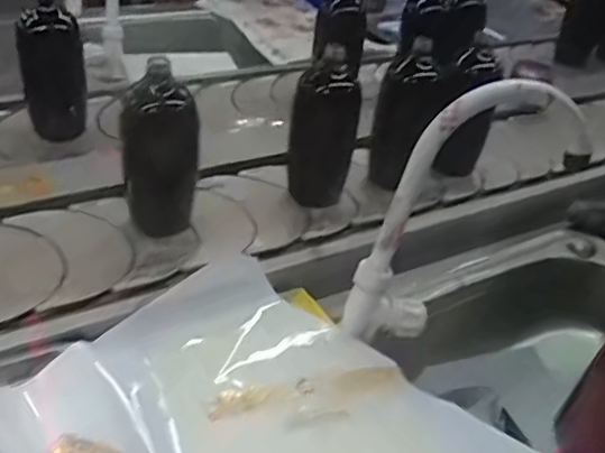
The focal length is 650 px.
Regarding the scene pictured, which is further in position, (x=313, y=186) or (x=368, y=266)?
(x=313, y=186)

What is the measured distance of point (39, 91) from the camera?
2.884ft

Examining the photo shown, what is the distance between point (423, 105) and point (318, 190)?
0.172m

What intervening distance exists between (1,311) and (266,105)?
611mm

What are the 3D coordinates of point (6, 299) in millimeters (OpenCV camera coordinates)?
(-295, 73, 646)

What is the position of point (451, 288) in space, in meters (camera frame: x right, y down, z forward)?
(0.186, 0.077, 0.807)

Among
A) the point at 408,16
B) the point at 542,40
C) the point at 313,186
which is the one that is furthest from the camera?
the point at 542,40

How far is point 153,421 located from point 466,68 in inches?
23.42

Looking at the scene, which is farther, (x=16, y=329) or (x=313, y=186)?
(x=313, y=186)

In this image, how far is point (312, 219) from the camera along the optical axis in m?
0.802

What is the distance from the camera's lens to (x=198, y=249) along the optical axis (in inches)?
28.52

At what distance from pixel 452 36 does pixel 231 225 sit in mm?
597

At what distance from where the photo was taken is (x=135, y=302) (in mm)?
658

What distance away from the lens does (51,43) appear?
85.3 cm

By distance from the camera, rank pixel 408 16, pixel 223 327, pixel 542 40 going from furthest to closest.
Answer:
pixel 542 40 → pixel 408 16 → pixel 223 327

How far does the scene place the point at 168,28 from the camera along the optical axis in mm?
1400

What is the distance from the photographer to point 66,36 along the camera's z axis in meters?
0.851

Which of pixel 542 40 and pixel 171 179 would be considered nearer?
pixel 171 179

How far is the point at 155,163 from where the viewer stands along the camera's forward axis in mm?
721

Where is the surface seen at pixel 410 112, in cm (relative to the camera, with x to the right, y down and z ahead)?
(13.9, -14.7, 83.6)

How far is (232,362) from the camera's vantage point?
0.646 m

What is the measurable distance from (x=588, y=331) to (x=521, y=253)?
144 millimetres

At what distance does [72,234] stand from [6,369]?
0.665 feet
